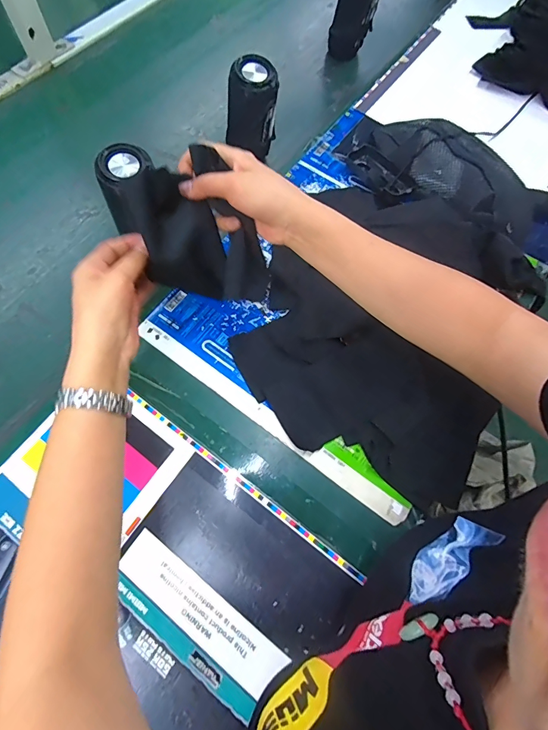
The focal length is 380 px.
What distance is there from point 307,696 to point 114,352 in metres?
0.256

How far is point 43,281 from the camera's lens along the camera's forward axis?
1.581 feet

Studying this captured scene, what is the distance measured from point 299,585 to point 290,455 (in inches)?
4.73

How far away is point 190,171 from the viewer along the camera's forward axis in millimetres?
359

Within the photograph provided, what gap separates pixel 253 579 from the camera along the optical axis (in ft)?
1.267

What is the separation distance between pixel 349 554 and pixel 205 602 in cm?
14.6

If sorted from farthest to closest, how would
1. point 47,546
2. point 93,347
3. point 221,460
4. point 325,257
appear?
point 221,460 → point 325,257 → point 93,347 → point 47,546

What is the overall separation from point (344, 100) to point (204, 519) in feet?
2.350

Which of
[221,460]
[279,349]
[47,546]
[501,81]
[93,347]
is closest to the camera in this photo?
[47,546]

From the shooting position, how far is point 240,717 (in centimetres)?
34.6

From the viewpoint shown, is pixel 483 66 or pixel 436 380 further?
pixel 483 66

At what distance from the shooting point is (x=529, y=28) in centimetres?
61.5

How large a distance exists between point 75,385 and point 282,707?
0.787 feet

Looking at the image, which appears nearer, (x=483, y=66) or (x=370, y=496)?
(x=370, y=496)

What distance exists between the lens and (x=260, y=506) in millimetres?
409

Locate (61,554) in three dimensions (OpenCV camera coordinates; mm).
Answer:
(-139, 122, 248)

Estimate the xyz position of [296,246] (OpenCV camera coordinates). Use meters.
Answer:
(0.021, -0.119, 0.372)

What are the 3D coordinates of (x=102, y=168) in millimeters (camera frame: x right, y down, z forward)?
(-183, -210, 378)

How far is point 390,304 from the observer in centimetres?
37.4

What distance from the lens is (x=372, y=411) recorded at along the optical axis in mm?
446

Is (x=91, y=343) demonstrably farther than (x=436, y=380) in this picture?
No

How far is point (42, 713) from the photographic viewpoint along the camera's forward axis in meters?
0.200

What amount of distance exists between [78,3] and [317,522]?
1.452m
